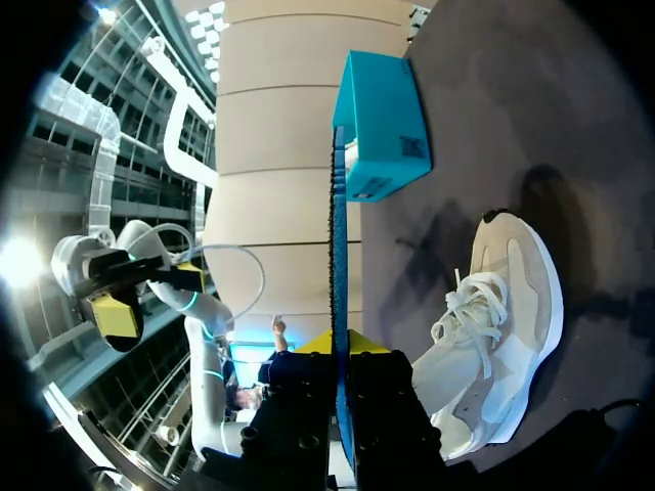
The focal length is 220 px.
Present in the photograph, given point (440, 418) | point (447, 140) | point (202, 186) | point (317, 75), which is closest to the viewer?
point (440, 418)

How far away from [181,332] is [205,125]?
20.941ft

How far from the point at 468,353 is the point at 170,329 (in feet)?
22.835

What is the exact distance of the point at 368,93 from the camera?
12.73 inches

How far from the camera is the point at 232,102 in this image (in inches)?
55.29

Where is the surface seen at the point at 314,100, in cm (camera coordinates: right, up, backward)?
(-23.8, 132.8, -154.5)

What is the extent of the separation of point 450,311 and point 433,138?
0.311 metres

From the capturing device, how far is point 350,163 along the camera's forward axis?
0.507 m

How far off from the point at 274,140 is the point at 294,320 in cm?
170.7

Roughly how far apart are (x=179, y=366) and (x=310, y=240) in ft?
21.147

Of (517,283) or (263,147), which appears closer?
(517,283)

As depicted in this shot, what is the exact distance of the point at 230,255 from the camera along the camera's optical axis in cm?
157.7

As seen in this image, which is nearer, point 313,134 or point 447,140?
point 447,140

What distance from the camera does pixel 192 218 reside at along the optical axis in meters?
5.335

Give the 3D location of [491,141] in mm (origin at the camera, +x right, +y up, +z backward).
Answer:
(190, 140, -197)

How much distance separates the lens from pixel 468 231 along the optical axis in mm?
274

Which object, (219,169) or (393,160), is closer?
(393,160)

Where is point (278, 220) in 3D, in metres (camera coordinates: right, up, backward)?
(-0.499, 0.249, -1.646)

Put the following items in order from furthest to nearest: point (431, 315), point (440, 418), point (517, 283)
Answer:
1. point (431, 315)
2. point (440, 418)
3. point (517, 283)

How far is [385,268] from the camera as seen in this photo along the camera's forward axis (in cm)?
64.5

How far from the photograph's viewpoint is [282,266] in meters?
1.689

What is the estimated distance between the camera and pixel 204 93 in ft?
13.037

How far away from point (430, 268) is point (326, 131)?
1.736 meters
